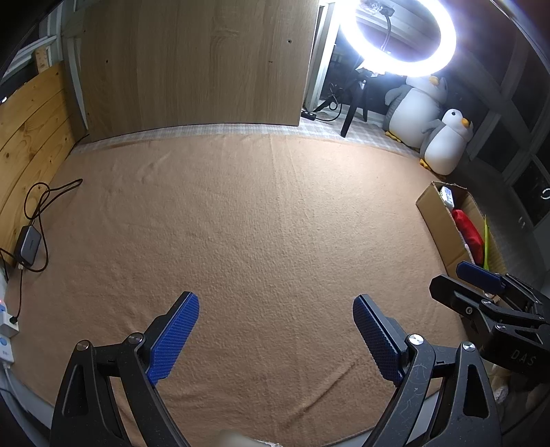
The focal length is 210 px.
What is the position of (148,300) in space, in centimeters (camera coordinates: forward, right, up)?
(20.6, -14.9, -7.6)

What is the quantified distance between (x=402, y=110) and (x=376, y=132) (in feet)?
0.38

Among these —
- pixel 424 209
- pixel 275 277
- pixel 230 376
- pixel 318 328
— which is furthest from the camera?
pixel 424 209

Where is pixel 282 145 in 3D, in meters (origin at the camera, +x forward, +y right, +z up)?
(0.395, 0.013, 0.177)

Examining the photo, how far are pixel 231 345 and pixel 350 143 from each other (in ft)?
1.54

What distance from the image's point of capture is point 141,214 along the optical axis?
0.27 metres

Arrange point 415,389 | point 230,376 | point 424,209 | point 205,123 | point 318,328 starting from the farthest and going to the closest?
point 205,123
point 424,209
point 318,328
point 230,376
point 415,389

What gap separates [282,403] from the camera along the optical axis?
0.552 feet

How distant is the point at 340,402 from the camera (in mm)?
172

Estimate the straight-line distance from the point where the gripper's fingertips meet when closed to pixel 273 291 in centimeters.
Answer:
11.2

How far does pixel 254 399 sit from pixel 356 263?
0.695 ft

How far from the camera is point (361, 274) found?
26.4cm

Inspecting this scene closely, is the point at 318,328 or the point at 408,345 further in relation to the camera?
the point at 318,328

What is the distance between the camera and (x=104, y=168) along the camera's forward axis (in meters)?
0.31

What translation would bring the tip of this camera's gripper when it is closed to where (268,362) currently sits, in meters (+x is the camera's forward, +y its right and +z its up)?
(0.062, -0.007, -0.098)

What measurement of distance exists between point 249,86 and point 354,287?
0.43 m

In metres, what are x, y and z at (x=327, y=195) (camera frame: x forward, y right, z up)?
(0.334, 0.083, 0.063)

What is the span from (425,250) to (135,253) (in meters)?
0.45

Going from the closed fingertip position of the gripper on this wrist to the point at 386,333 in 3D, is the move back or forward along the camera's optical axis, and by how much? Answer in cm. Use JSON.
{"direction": "back", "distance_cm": 5.7}

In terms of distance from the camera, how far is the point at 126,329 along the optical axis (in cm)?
18.1

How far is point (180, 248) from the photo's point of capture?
249mm

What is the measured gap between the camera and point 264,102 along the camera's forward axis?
0.40 m

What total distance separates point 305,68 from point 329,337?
491 mm

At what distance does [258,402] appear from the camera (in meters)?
0.17

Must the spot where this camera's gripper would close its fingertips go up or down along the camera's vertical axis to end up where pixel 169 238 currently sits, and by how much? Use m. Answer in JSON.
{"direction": "up", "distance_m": 0.029}

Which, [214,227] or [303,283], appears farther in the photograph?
[214,227]

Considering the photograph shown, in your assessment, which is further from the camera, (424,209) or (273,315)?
(424,209)
